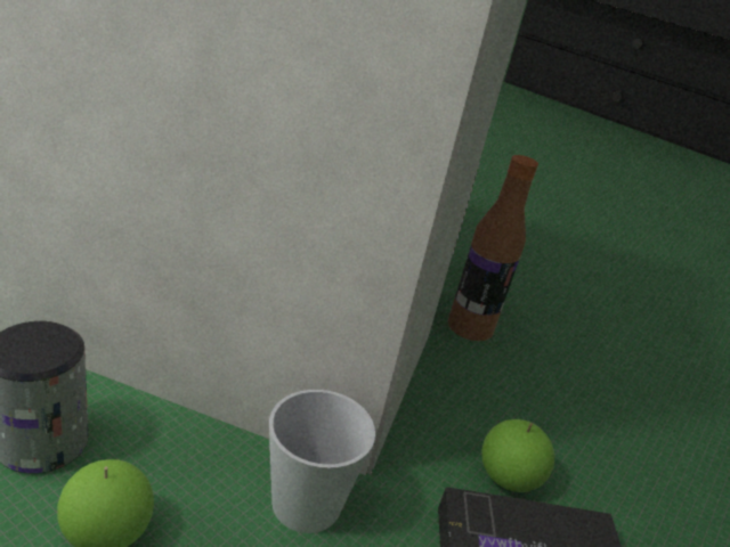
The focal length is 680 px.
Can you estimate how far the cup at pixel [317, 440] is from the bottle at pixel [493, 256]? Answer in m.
around 0.315 meters
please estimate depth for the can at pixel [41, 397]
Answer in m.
around 0.528 meters
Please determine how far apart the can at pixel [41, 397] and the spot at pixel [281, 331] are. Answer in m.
around 0.193 meters
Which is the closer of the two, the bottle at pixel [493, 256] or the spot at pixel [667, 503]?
the spot at pixel [667, 503]
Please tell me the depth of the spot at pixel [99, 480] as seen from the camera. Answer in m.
around 0.503 meters
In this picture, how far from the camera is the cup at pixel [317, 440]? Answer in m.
around 0.602 meters
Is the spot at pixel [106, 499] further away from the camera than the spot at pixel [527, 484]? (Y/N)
N
